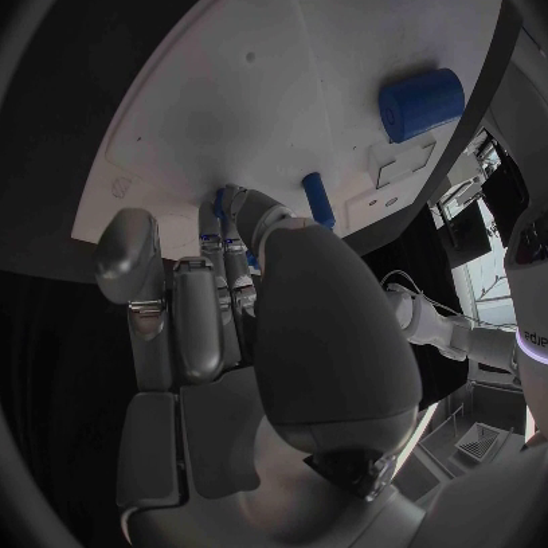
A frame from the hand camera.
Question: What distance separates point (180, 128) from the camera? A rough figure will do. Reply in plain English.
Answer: Its depth is about 68 millimeters.

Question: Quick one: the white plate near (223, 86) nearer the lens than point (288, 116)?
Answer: Yes

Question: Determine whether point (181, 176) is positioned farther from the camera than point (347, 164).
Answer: No

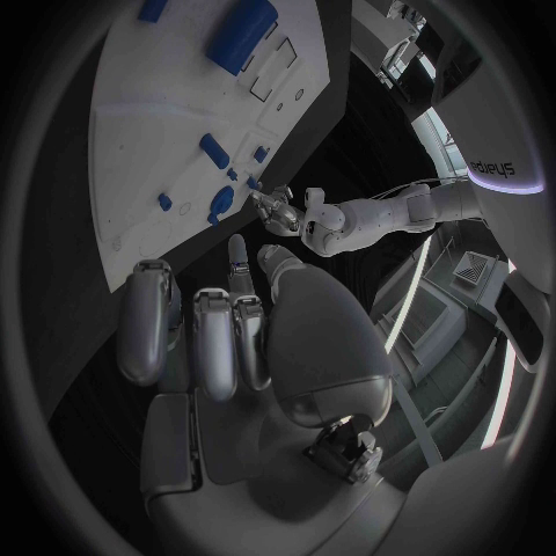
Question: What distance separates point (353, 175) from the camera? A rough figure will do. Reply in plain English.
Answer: Its depth is about 1255 millimeters.

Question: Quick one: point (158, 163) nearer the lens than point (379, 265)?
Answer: Yes

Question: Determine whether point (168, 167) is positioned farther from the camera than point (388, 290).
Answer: No

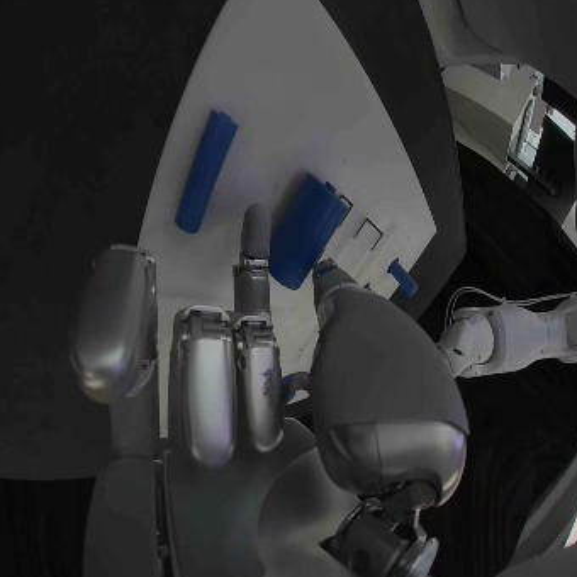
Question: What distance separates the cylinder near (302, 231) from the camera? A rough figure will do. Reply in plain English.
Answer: Its depth is about 141 millimeters.

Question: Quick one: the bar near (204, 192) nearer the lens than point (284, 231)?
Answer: Yes

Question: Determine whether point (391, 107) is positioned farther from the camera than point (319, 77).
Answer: Yes

